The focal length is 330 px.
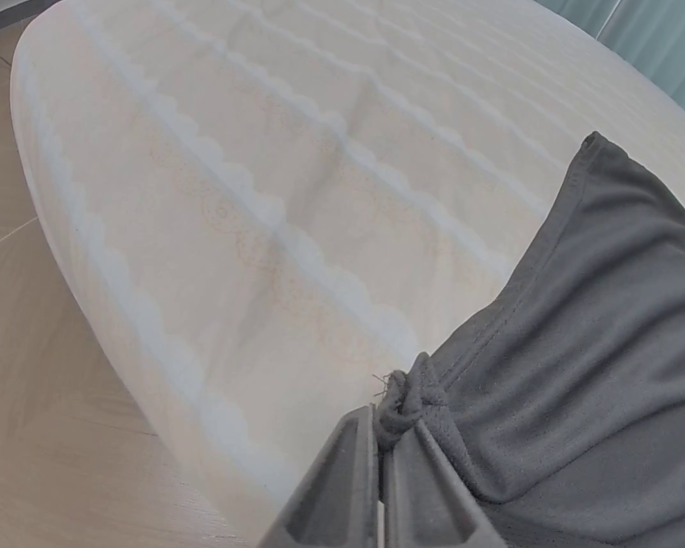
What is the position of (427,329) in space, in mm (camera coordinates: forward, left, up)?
(149, -38, -26)

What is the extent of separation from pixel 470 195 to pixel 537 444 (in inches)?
5.83

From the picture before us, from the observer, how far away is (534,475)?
0.108 metres

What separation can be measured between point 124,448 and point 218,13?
58.5cm

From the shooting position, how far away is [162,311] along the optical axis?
136mm

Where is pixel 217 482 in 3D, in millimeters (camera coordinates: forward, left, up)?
(118, 50, -83)

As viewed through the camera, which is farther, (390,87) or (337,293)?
(390,87)

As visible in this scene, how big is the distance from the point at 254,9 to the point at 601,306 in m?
0.403

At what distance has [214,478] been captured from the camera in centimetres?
11.9

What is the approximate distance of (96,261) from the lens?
0.146m

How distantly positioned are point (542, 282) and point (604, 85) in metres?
0.584

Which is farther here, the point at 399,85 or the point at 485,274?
the point at 399,85

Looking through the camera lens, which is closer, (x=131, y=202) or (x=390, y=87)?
(x=131, y=202)

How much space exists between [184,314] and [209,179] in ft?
0.242

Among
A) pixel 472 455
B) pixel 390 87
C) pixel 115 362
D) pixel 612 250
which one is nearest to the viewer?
pixel 472 455

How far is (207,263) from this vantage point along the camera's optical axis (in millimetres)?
147

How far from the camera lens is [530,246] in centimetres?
18.4

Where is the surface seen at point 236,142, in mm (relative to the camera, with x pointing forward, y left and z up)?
(183, 63, 75)

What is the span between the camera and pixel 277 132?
0.634ft

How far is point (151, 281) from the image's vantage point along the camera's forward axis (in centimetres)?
14.1

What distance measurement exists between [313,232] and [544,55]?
558 millimetres

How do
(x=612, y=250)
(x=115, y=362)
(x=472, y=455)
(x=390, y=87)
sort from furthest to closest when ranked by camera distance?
(x=390, y=87) > (x=612, y=250) > (x=115, y=362) > (x=472, y=455)

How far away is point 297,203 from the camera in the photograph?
0.558 feet
